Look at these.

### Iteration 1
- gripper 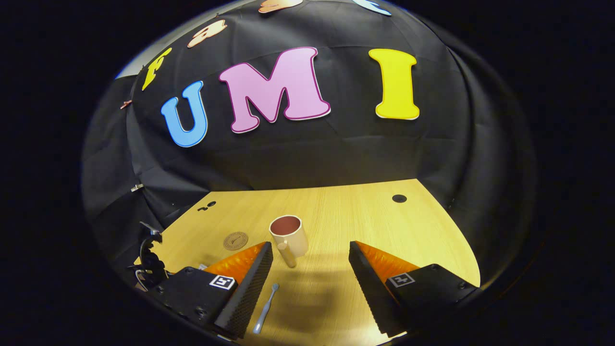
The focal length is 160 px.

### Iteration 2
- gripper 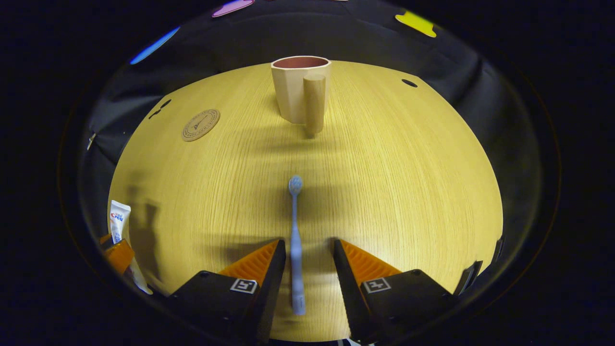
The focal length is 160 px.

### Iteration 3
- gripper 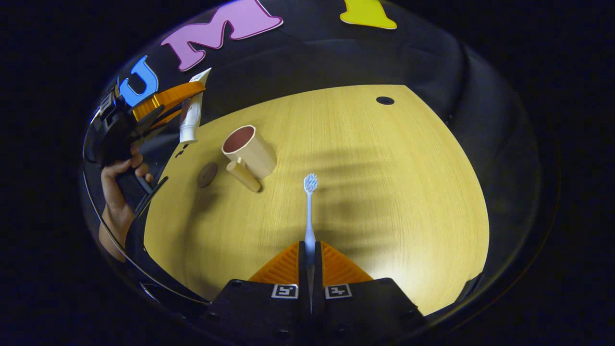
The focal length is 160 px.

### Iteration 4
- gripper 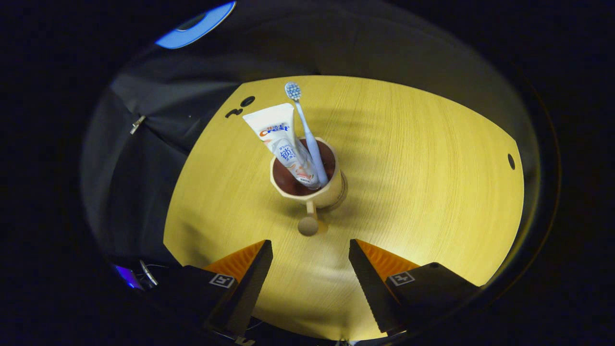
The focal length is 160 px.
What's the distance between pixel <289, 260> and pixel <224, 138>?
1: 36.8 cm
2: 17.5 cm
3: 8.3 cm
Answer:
1
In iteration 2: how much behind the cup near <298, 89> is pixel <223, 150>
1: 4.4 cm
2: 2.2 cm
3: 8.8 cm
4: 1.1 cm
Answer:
1
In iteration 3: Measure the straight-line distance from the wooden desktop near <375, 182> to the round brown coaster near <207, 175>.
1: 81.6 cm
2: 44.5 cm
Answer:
2
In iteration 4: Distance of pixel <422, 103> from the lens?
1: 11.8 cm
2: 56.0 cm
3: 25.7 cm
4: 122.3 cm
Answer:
3
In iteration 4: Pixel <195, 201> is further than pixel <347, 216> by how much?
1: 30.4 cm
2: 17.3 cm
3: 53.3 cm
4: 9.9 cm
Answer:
4
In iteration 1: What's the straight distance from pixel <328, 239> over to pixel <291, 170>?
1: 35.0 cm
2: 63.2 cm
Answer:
1
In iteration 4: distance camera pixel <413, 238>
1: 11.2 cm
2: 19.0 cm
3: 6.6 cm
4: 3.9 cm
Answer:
2
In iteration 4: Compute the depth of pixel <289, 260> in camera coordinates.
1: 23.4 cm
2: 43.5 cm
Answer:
1
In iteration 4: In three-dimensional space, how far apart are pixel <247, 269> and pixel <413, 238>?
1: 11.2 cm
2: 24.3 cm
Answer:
2
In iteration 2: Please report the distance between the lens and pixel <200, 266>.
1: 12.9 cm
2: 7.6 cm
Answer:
1
